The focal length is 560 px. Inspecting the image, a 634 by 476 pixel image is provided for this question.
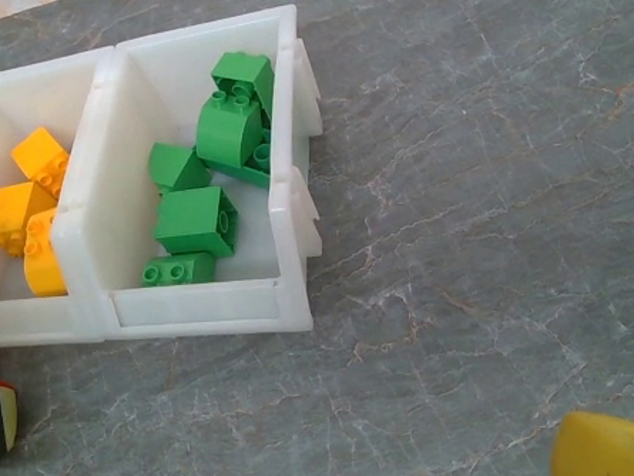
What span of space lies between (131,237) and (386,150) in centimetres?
16.5

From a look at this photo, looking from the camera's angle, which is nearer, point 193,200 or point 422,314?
point 422,314

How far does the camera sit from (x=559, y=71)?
1.151ft

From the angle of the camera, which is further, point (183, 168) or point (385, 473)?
point (183, 168)

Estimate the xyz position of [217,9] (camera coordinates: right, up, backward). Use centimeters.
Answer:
(-8.6, 19.6, -46.8)

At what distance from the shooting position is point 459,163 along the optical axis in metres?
0.336

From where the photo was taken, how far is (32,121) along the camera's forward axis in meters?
0.379

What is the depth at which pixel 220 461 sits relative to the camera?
0.935ft

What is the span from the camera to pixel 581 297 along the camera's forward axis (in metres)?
0.283

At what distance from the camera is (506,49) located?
1.211 feet

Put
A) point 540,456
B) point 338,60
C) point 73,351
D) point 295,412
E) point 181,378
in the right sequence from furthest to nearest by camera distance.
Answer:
1. point 338,60
2. point 73,351
3. point 181,378
4. point 295,412
5. point 540,456

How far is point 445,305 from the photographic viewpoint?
0.297 m

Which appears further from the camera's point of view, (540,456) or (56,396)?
(56,396)

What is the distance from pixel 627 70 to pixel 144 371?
0.334 metres

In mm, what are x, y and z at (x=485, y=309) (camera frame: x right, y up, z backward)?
(85, -36, -291)

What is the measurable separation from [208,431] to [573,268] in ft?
0.676

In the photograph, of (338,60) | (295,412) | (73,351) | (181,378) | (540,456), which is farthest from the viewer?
(338,60)

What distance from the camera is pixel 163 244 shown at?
1.063ft

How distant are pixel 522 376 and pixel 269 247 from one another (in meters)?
0.153

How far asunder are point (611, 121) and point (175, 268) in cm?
26.0

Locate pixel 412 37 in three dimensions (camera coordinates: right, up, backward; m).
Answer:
(0.066, 0.141, -0.395)

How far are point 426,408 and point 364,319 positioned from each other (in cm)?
5.5

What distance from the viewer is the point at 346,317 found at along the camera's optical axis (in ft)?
1.007
